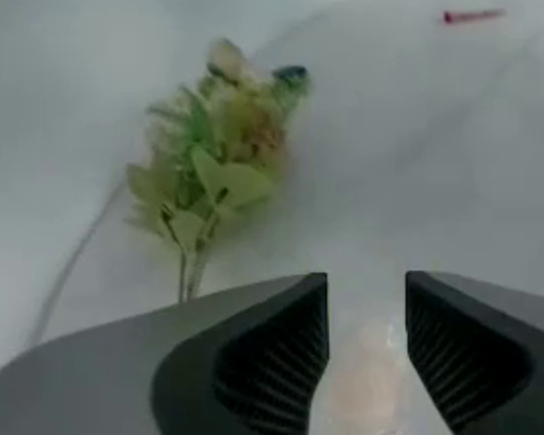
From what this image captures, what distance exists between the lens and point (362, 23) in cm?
39.2

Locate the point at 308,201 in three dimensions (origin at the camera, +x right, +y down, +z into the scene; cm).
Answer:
(3.0, -1.3, 25.6)

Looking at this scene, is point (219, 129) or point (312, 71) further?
point (312, 71)

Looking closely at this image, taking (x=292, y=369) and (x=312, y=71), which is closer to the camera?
(x=292, y=369)

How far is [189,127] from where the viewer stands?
0.217 metres

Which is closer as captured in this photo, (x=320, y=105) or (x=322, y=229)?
(x=322, y=229)

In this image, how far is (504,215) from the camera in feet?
0.618

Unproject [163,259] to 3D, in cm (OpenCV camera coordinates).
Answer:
(-9.2, 3.7, 27.1)

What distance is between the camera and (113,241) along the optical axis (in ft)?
0.988

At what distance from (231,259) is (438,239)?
0.158 meters

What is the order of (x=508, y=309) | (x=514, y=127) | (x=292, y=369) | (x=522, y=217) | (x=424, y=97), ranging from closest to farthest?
1. (x=508, y=309)
2. (x=292, y=369)
3. (x=522, y=217)
4. (x=514, y=127)
5. (x=424, y=97)

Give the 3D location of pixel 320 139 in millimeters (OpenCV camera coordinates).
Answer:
(45, -75, 287)

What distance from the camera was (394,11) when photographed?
0.390m

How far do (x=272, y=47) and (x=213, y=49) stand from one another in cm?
22.3

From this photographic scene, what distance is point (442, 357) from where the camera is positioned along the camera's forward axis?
3.22 inches

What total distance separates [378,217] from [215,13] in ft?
1.048

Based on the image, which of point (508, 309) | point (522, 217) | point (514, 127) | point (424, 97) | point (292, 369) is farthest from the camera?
point (424, 97)

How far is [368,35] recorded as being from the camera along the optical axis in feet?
1.209

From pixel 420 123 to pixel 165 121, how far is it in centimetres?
22.7

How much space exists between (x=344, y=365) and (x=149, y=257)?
0.593ft

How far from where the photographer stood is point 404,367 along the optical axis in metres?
0.174

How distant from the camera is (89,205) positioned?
12.40 inches

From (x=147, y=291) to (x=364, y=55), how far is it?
35.8 cm
